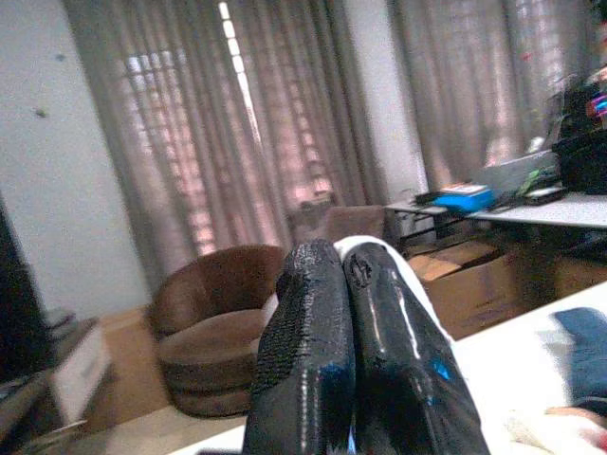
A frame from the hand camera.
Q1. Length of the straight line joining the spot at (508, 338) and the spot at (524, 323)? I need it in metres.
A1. 0.062

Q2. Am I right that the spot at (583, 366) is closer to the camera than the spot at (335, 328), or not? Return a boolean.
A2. false

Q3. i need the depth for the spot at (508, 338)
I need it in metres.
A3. 0.663

